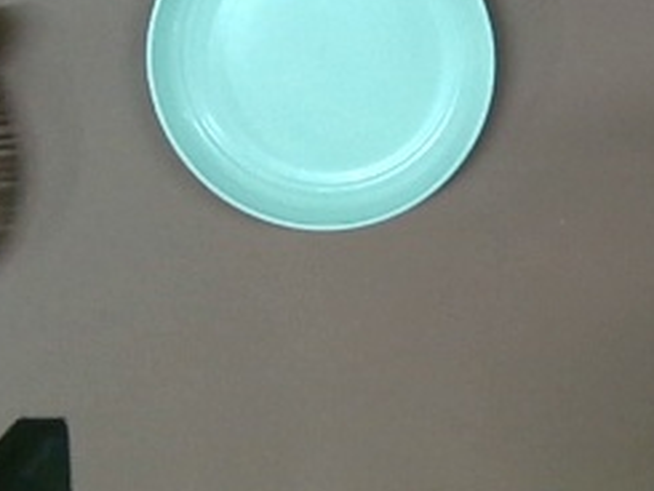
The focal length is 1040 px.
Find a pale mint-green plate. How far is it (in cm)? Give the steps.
Pixel: (321, 60)
Edge pixels: (148, 58), (492, 58)
Span in the image = 492 - 148 = 344 px
Real span: about 19.7 cm
Depth = focal length * real span / span in the image = 1040 * 19.7 / 344 = 59.6 cm
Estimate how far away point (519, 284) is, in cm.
64.4
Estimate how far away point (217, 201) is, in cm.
63.2
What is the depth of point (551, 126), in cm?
62.3
